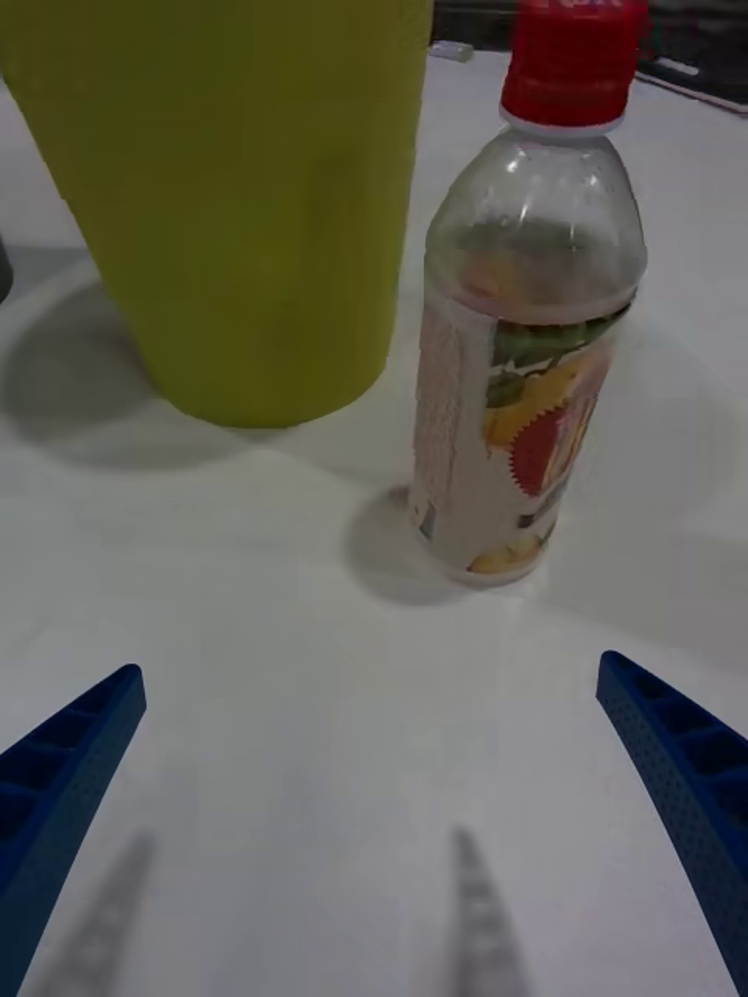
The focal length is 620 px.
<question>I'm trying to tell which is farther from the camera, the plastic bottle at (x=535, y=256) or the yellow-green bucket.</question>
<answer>The yellow-green bucket.</answer>
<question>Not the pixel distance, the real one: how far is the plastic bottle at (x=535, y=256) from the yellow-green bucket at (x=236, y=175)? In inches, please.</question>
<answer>5.3 inches.</answer>
